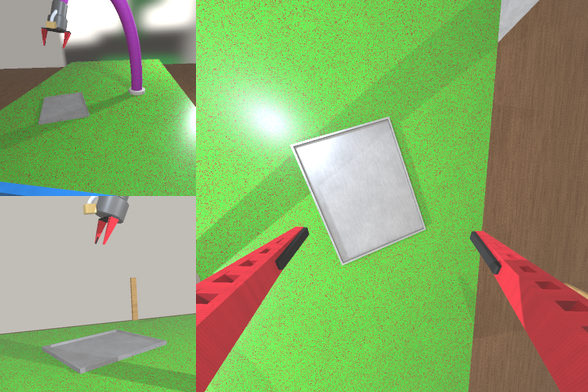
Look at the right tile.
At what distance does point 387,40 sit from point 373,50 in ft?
0.127

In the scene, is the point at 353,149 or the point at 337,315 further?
the point at 337,315

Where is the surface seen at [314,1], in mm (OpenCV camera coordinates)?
(-155, -390, 310)

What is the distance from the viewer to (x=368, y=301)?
38.3 cm

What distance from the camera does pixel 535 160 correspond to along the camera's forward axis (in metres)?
1.501

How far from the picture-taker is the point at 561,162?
5.139ft

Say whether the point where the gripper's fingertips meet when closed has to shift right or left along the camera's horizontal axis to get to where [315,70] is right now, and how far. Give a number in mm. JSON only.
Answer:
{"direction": "left", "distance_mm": 158}

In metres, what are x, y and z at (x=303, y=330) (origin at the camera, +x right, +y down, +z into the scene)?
(-0.205, 0.310, 0.357)

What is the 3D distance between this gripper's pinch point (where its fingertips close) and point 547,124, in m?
2.189

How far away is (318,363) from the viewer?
37.0 centimetres

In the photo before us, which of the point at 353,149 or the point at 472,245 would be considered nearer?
the point at 353,149

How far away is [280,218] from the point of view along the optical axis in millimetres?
329

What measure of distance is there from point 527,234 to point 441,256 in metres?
1.691

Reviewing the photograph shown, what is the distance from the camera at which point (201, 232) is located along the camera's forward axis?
303 millimetres

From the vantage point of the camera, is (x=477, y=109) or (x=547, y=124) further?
(x=547, y=124)

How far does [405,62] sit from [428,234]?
0.413m

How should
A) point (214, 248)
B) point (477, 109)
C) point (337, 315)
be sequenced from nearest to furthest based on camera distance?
1. point (214, 248)
2. point (337, 315)
3. point (477, 109)

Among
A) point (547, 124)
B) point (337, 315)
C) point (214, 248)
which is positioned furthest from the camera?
point (547, 124)

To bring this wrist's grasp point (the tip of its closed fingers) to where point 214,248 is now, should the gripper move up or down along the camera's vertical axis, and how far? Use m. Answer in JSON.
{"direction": "down", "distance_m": 0.086}

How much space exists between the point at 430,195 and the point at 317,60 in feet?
1.253

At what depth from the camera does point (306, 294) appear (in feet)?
1.156

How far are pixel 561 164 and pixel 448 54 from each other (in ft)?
6.524

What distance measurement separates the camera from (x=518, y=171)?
1.470 m

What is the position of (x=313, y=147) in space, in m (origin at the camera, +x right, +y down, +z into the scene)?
(-0.166, -0.103, 0.328)

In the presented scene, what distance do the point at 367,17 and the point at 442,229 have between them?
1.689 feet

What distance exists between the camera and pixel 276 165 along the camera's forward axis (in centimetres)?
32.0

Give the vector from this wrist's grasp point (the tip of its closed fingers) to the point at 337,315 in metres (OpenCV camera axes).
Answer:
(-0.129, 0.268, 0.293)
